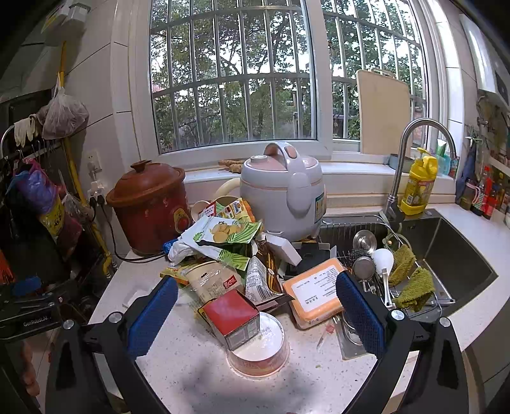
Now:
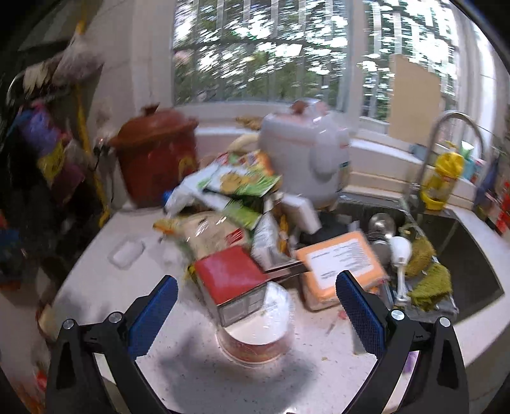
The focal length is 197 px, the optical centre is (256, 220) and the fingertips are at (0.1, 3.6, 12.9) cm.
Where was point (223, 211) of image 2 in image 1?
[218, 259]
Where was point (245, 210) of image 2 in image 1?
[236, 255]
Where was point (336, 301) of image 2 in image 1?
[320, 319]
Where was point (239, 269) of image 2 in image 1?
[237, 305]
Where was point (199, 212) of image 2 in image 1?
[197, 260]
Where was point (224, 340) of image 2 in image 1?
[234, 361]
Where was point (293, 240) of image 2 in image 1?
[280, 273]
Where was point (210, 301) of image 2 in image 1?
[218, 333]
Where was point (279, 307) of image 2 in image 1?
[272, 330]
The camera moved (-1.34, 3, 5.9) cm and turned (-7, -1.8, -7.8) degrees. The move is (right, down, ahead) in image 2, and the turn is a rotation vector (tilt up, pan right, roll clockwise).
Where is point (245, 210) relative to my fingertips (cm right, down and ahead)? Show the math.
Same point in image 1: (236, 255)
Lens distortion: small
With the camera's turn undone = (236, 255) rotated by (7, 1.8, 7.8) degrees = (240, 228)
Shift in y = 228 - 210 = 18 px
Pixels from centre = 228 - 220 = 8 px
Depth = (focal length * move down - pixels from centre * move ahead) / shift = (197 * 3 - 8 * 5.9) / 18 = (591 - 47.2) / 18 = 543.8 / 18 = 30.2 cm
Right of the camera ~ -1.8 cm
Down from the camera ~ -1.7 cm
From the fingertips = (right, down, depth) - fingertips = (-1.8, -1.7, 30.2) - (0.1, 3.6, 12.9) = (-1.9, -5.3, 17.3) cm
Is that point where the fingertips would close? no
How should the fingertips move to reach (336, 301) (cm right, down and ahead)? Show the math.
Same point in image 1: (320, 319)
Lens distortion: too large to triangulate
Depth ~ 22.4 cm
Right of the camera ~ 10.3 cm
Down from the camera ~ 10.4 cm
From the fingertips = (right, down, depth) - fingertips = (10.3, 10.4, 22.4) - (0.1, 3.6, 12.9) = (10.2, 6.8, 9.5) cm
Is that point where the fingertips would close? no
